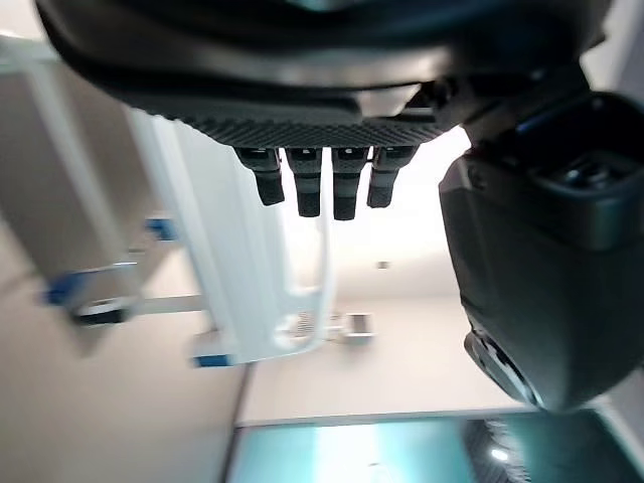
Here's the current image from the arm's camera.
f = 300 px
**Question:** What's the length of the vector from the surface at [273, 139] to the surface at [465, 160]?
1. 1.8 in 2. 0.9 in
**Answer:** 1

**Question:** What's the length of the vector from the surface at [385, 195] to the surface at [536, 334]?
1. 3.5 in 2. 2.3 in 3. 5.4 in 4. 1.5 in
**Answer:** 1

**Question:** What's the length of the vector from the surface at [567, 391] to the surface at [189, 251]?
1. 2.8 in 2. 22.6 in 3. 11.3 in 4. 5.6 in
**Answer:** 2

**Question:** please estimate depth for the surface at [189, 251]
1. 11.9 in 2. 21.5 in 3. 70.6 in 4. 39.0 in
**Answer:** 2

**Question:** How far off is the surface at [567, 391] from whoever took this picture?
1. 2.4 in 2. 3.7 in
**Answer:** 1

